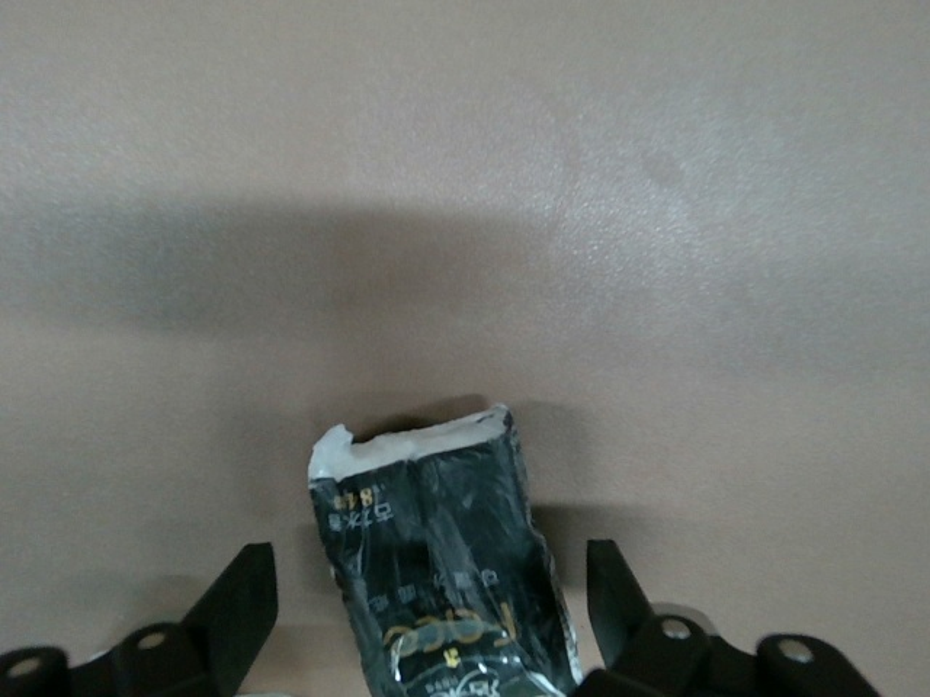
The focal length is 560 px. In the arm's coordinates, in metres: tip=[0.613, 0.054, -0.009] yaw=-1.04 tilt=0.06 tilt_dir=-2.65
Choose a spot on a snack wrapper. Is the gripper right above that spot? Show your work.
Snack wrapper: pixel (436, 574)
Where the gripper would land: (431, 555)
Gap right in the picture ≈ 0.005 m
Gap up in the picture ≈ 0.016 m, after correcting for the viewing angle (in raw pixels, the point is below the landing spot)
Picture right, in the arm's axes = (cos(yaw), sin(yaw)) = (cos(-1.04), sin(-1.04)) = (0.506, -0.862)
Picture up, in the arm's axes = (-sin(yaw), cos(yaw)) = (0.862, 0.506)
Move = gap right · picture right + gap up · picture up = 0.005 · (0.506, -0.862) + 0.016 · (0.862, 0.506) = (0.016, 0.004) m
Goal = tip + move = (0.613, 0.054) + (0.016, 0.004) = (0.629, 0.058) m
Distance to move = √(0.016² + 0.004²) = 0.016 m
Lined up (within 0.02 m)? 0.016 < 0.02, so yes
